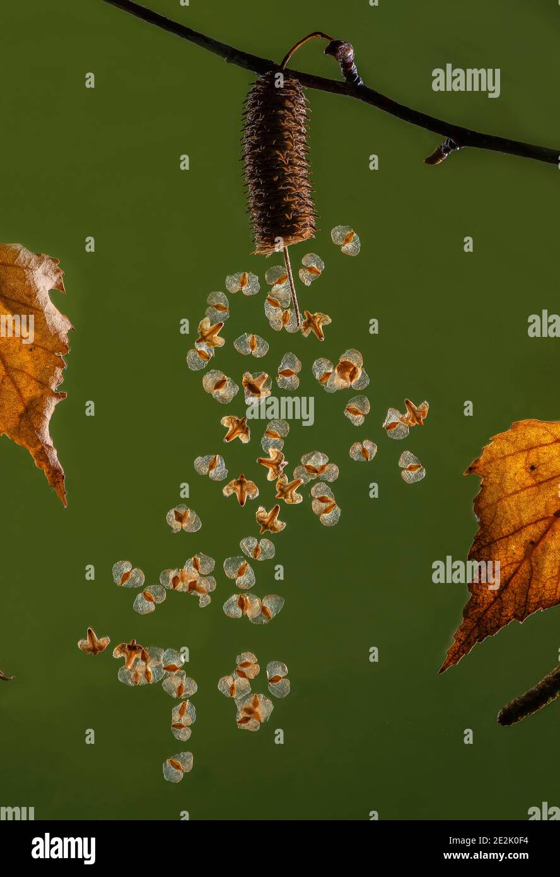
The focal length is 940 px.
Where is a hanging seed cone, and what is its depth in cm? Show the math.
Pixel: (278, 163)
Endpoints: (272, 70), (276, 251)
Size in pixels = √((276 − 272)² + (251 − 70)²) = 181 px
True size ≈ 2.4 cm
Distance = focal length × true size / size in pixels = 940 × 2.4 / 181 = 12.5 cm
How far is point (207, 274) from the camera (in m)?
0.164
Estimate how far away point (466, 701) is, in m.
0.165
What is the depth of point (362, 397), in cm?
16.0
